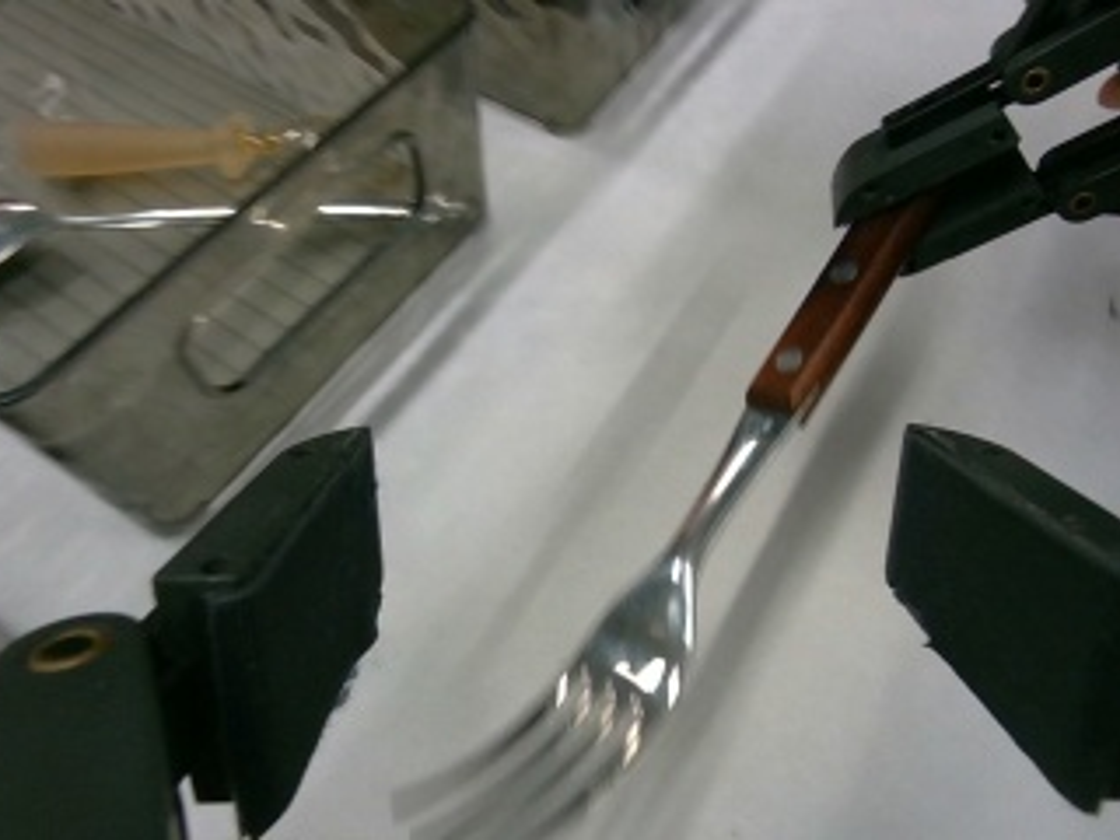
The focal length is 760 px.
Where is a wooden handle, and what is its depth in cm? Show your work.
Position in the image: (880, 243)
Edges: (815, 286), (869, 320)
Size in the image = √((869 - 815)² + (320 - 286)²) = 64 px
Actual size ≈ 1.4 cm
Depth = focal length × actual size / size in the image = 760 × 1.4 / 64 = 16.6 cm
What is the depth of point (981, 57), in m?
0.315
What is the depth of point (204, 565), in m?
0.068
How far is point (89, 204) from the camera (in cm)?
26.4
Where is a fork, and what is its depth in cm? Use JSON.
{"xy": [533, 778], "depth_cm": 18.2}
